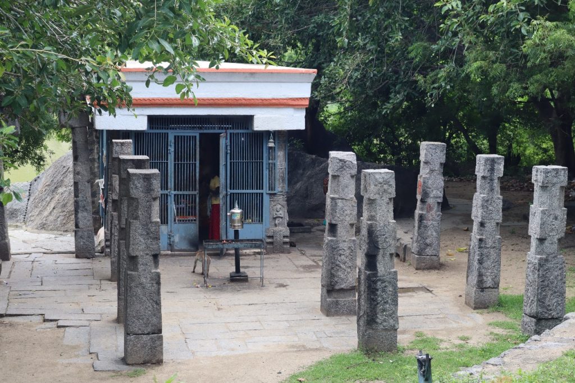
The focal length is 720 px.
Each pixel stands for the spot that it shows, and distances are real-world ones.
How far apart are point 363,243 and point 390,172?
2.94 feet

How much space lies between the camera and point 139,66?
47.0ft

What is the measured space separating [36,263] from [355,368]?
826 centimetres

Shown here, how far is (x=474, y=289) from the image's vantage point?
34.1ft

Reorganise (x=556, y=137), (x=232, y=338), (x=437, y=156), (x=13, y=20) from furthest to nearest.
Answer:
(x=556, y=137) > (x=437, y=156) > (x=232, y=338) > (x=13, y=20)

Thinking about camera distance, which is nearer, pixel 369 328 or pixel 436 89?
pixel 369 328

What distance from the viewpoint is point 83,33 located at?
877 cm

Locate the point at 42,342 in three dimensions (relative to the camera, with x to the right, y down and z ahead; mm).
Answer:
(-3036, 1872, 8961)

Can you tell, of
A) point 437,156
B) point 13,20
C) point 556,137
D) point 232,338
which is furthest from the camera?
point 556,137

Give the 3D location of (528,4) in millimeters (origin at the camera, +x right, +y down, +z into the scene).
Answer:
(4383, -3412, 13148)

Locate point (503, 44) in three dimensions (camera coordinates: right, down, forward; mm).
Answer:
(3957, -2691, 13227)

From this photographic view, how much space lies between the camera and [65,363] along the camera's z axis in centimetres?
815

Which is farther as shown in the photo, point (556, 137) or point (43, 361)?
point (556, 137)

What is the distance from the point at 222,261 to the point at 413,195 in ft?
20.7

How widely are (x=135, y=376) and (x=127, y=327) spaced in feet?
1.83

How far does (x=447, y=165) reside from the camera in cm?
2659

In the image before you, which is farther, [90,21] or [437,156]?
[437,156]

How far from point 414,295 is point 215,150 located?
278 inches

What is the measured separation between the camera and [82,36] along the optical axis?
9.04 m

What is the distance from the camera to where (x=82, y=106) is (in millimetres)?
9414

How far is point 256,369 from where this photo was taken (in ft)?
26.2

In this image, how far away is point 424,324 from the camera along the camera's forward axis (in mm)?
9742

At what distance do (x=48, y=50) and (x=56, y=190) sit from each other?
1102cm
